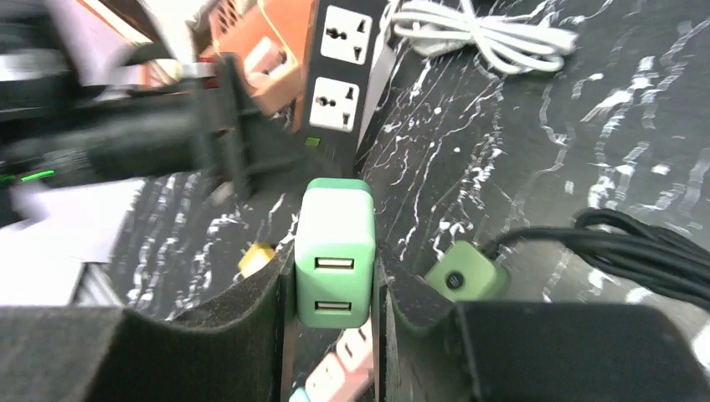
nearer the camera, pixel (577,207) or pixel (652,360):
pixel (652,360)
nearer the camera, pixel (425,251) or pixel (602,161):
pixel (602,161)
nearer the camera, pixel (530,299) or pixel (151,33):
pixel (530,299)
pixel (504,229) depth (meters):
0.315
